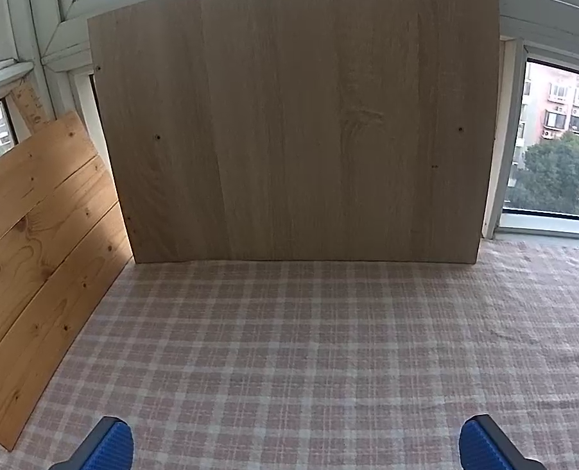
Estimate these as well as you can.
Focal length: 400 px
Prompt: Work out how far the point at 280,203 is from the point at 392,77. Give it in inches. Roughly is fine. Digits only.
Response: 9

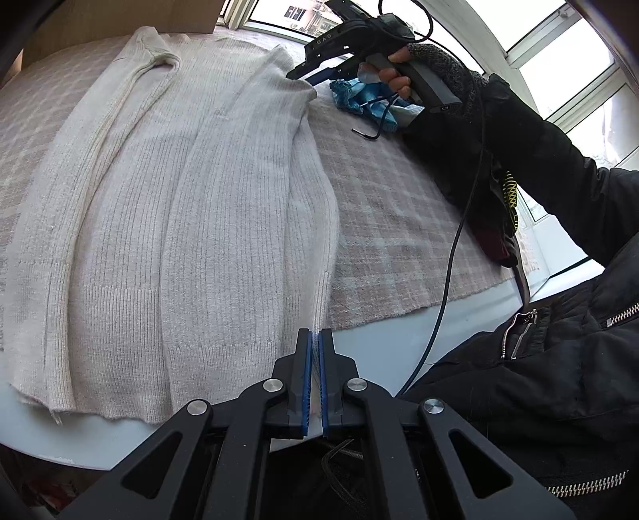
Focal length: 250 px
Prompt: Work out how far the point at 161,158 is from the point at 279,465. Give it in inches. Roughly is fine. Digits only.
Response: 9

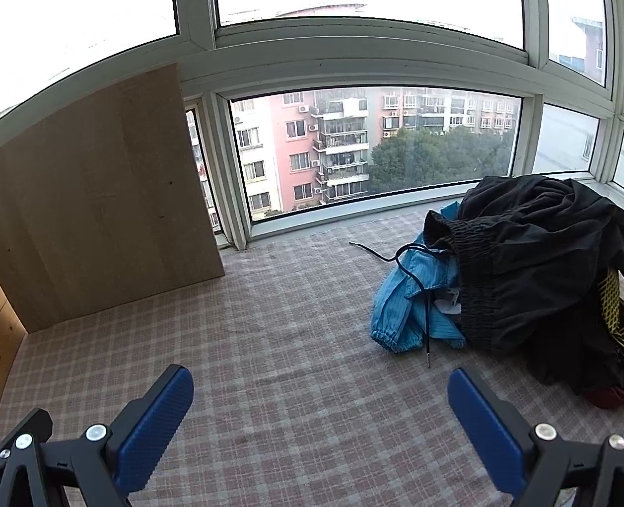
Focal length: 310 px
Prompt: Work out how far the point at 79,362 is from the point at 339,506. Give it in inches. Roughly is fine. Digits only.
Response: 20

